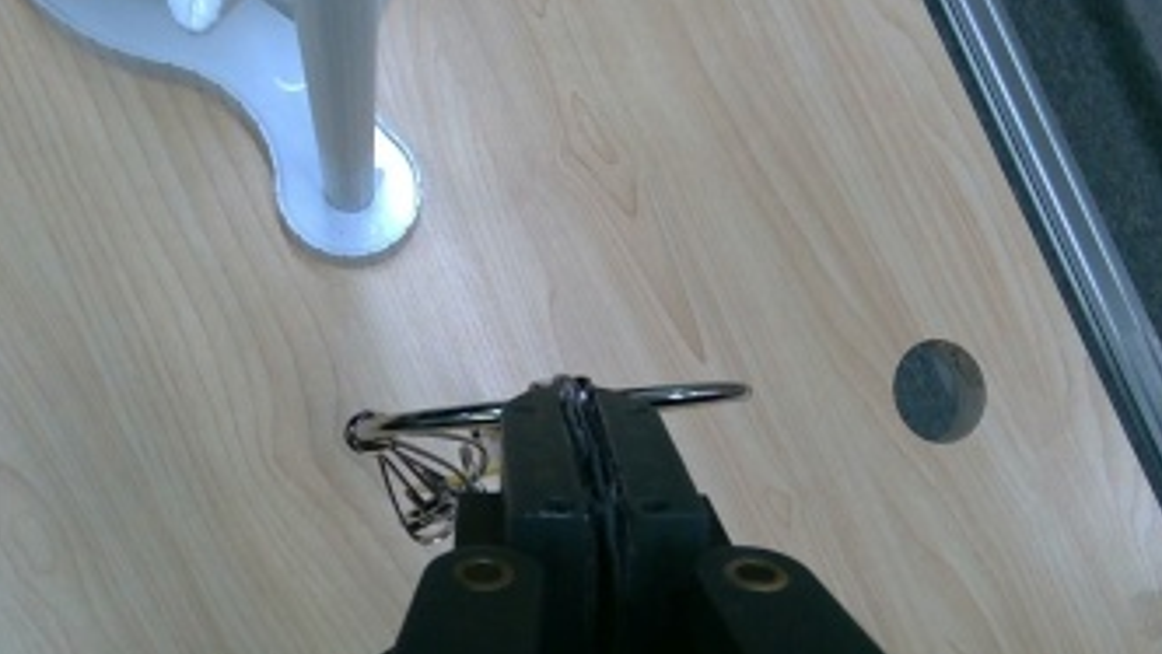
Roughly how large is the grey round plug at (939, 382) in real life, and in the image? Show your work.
Real span ≈ 4.8 cm
Edge pixels: (939, 340), (939, 442)
Apparent span = 442 − 340 = 102 px
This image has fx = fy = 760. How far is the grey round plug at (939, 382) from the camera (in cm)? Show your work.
Distance from the camera = focal length × real span ÷ apparent span = 760 × 4.8 ÷ 102 = 35.8 cm
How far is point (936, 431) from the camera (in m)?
0.355
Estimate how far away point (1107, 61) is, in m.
1.096
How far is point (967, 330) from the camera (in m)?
0.361
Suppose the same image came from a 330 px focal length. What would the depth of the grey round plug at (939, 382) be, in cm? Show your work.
Distance from the camera = focal length × real span ÷ apparent span = 330 × 4.8 ÷ 102 = 15.5 cm
